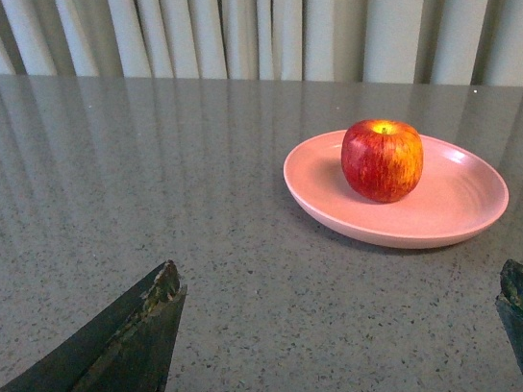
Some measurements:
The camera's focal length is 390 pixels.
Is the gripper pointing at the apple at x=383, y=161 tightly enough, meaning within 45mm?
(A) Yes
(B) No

B

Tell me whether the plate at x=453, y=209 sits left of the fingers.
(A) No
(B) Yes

A

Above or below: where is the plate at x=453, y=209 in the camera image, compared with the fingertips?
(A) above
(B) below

A

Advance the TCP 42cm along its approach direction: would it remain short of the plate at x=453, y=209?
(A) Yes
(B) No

B

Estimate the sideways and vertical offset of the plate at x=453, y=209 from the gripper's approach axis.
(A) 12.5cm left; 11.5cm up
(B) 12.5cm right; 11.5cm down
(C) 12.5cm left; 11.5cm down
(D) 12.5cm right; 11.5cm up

B

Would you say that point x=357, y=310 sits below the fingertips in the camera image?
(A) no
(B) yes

B

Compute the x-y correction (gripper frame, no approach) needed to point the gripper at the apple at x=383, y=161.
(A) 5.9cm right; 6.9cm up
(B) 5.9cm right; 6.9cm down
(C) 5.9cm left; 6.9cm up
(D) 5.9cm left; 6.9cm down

B

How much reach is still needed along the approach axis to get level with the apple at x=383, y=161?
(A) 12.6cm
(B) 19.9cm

B

